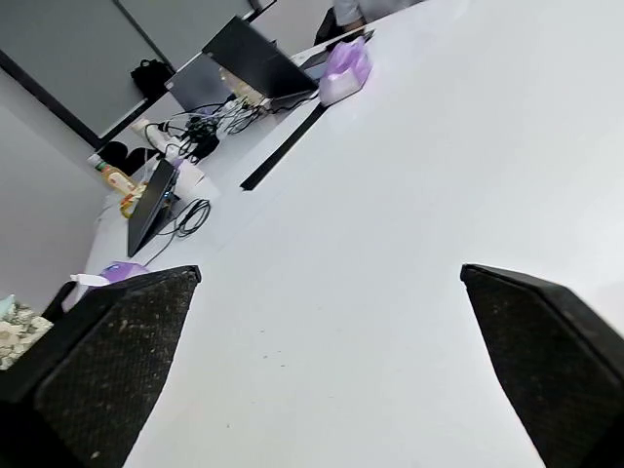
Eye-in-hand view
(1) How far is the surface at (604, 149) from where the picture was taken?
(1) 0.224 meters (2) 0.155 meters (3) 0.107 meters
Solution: (1)
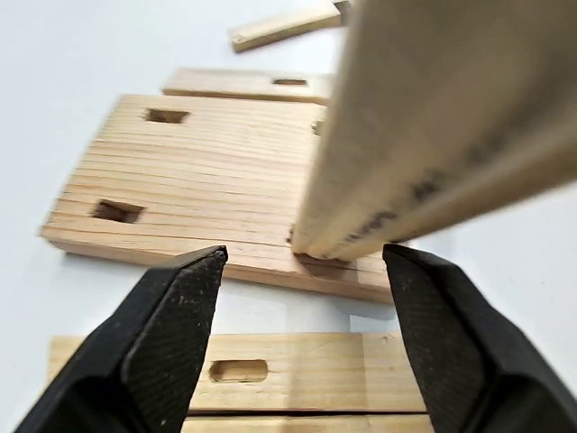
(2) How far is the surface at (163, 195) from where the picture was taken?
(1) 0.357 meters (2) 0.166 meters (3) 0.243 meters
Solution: (2)
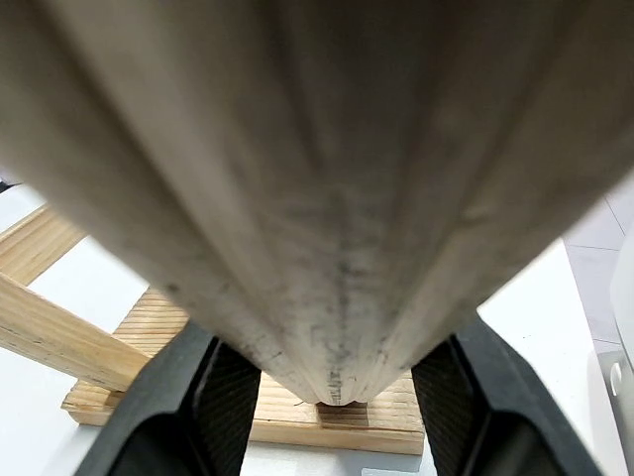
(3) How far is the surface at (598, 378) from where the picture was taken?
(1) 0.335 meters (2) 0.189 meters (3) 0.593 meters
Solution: (2)
